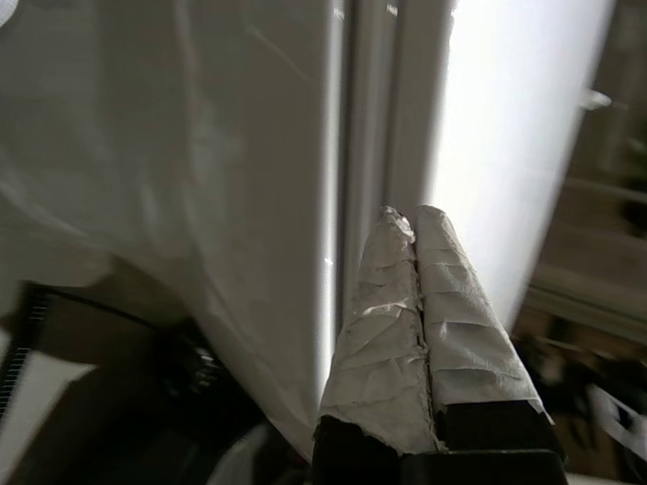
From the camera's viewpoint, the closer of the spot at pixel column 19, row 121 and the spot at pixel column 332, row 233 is the spot at pixel column 332, row 233.
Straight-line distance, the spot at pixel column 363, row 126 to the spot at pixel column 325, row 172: 2.5 centimetres.
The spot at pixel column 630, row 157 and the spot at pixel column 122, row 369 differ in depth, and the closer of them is the spot at pixel column 122, row 369.
